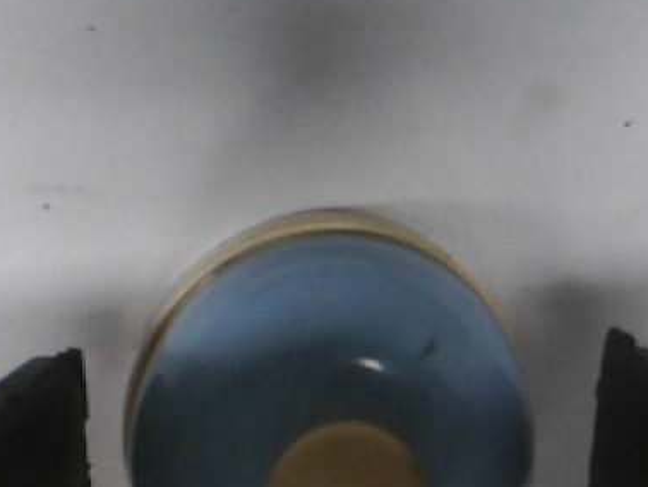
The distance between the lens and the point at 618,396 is 10.7 centimetres.
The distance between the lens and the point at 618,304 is 15.0 centimetres.
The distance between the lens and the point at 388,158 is 14.4 centimetres.
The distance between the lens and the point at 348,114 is 14.3 centimetres.
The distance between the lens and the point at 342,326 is 10.9 centimetres.
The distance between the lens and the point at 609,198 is 14.8 centimetres.
